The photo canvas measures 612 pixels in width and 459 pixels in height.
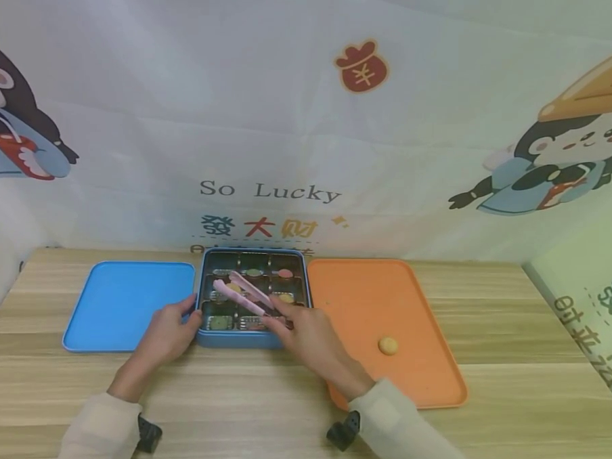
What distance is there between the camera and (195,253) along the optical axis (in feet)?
2.187

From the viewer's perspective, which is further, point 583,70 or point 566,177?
point 566,177

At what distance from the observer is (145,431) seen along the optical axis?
1.283 feet

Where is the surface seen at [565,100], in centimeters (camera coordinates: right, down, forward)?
(31.3, -17.5, 45.5)

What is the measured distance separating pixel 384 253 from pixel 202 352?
0.409 meters

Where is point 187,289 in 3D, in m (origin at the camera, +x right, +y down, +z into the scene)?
(-0.212, 0.120, 0.609)

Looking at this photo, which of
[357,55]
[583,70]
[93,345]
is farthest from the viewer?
[93,345]

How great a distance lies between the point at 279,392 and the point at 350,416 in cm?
13.7

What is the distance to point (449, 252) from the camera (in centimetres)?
75.6

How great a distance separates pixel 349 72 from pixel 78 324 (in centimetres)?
55.6

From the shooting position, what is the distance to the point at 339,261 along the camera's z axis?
726 mm

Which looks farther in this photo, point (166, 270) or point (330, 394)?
point (166, 270)

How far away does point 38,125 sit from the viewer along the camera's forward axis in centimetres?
42.1

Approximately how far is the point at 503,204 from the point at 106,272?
70.3 centimetres

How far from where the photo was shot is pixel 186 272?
0.633 m

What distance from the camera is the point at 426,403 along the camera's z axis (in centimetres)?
54.1

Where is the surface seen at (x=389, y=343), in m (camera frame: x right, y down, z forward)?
(0.135, 0.210, 0.595)

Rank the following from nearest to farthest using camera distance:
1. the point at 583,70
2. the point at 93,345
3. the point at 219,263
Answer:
1. the point at 583,70
2. the point at 93,345
3. the point at 219,263

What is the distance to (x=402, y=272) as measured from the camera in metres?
0.719

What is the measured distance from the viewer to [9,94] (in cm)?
38.6

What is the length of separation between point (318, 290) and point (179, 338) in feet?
0.951

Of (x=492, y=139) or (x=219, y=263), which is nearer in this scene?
(x=492, y=139)

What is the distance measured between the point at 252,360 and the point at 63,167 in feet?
1.403
